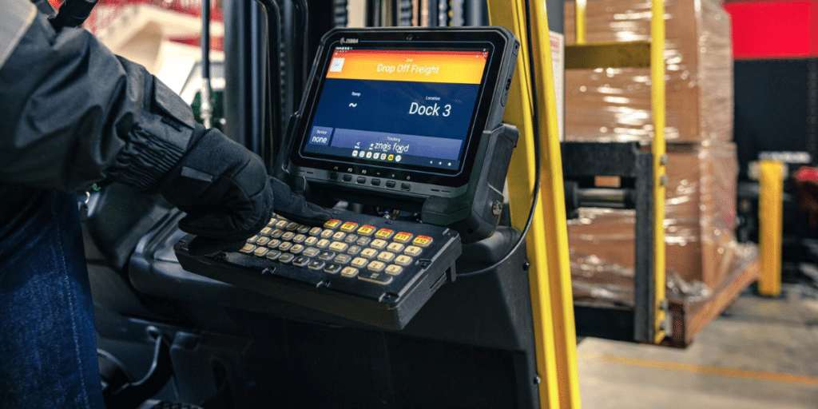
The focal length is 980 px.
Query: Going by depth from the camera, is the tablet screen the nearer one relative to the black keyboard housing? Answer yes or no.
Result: No
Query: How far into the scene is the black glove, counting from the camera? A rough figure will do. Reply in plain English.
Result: About 0.92 metres.
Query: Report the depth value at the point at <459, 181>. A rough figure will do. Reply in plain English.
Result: The point at <459, 181> sits about 0.99 metres away.
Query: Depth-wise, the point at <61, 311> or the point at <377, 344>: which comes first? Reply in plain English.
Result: It's the point at <61, 311>.
